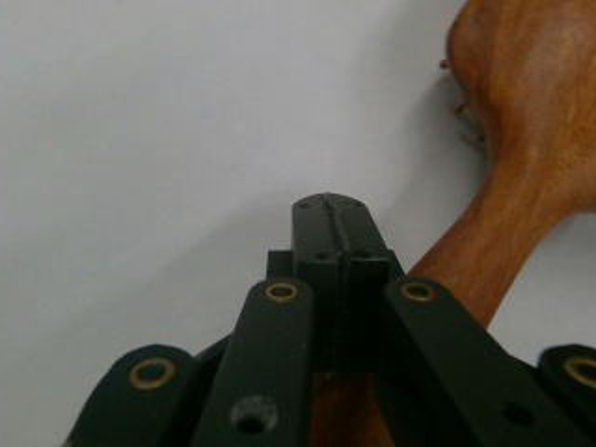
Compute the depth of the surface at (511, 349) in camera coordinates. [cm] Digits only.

11

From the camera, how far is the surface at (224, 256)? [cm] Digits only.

11

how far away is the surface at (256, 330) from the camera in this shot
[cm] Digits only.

6

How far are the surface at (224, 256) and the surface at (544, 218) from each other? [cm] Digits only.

8

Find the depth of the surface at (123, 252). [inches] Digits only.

4

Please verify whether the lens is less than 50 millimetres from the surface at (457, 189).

no

